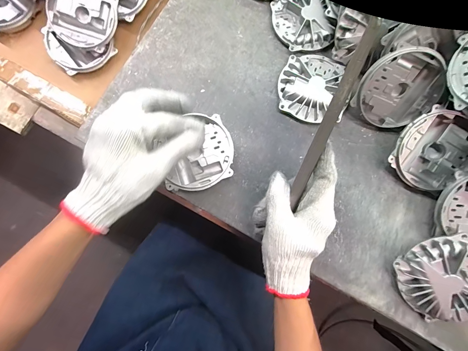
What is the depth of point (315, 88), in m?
0.385
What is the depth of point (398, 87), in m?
0.352
